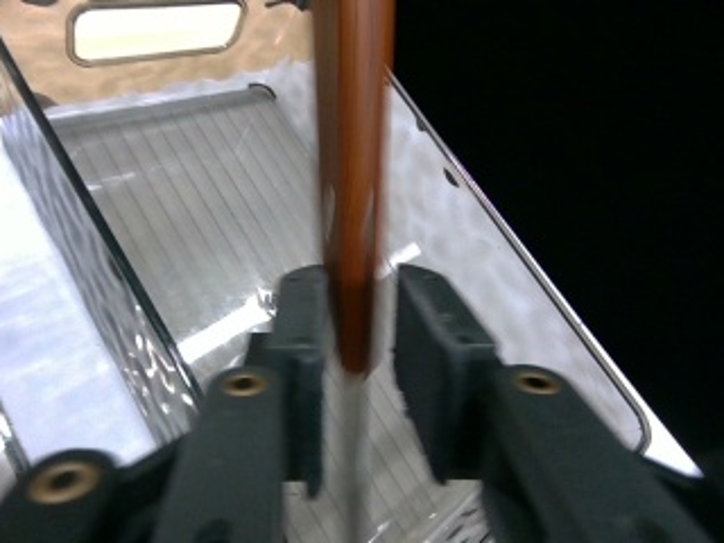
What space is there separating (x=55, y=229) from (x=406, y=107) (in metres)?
0.160

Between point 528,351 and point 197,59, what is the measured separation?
0.219 m

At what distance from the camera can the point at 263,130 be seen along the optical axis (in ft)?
0.928

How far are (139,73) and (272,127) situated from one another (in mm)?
80

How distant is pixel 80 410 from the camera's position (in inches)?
6.91

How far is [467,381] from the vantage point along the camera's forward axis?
75 millimetres

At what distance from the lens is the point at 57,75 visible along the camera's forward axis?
204 millimetres

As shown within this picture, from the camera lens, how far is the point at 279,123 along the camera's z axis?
29.2cm

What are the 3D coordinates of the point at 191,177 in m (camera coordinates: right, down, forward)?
(-0.088, -0.048, 0.245)

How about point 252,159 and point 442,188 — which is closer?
point 442,188

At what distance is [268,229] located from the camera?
0.833 feet

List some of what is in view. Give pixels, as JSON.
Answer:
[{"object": "wooden handle", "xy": [354, 170]}]

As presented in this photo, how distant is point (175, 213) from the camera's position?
0.759 ft

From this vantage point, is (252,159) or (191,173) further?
(252,159)

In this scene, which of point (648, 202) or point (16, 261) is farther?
point (648, 202)

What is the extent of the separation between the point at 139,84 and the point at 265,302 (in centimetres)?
12.7

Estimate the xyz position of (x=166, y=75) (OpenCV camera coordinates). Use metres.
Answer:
(-0.101, -0.101, 0.243)

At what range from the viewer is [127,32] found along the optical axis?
20.7 centimetres
